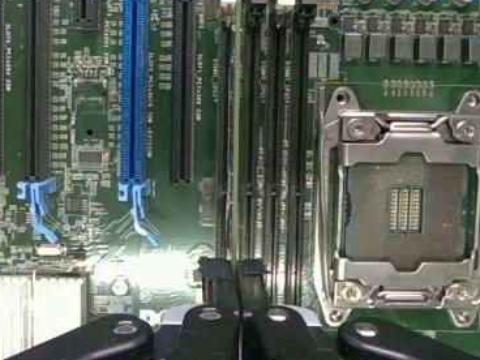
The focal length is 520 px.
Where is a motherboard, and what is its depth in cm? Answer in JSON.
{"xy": [162, 72], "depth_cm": 22.1}
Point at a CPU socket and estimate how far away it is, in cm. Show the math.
Location: (405, 219)
Edges: (408, 307), (412, 113)
Size in the image = sqrt((412 - 408)^2 + (307 - 113)^2) = 194 px
Real size ≈ 8.4 cm
Distance from the camera = focal length * real size / size in the image = 520 * 8.4 / 194 = 22.5 cm
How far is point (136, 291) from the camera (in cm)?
22.5
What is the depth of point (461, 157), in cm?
21.6
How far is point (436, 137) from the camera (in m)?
0.216
